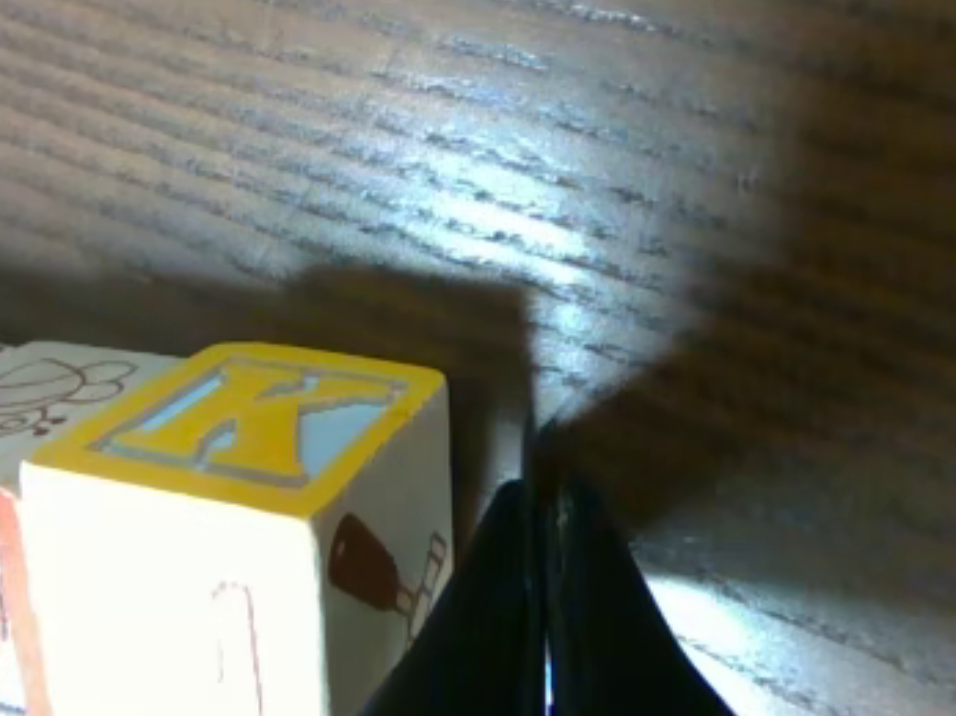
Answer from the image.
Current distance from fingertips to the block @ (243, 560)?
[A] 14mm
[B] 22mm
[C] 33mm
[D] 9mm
C

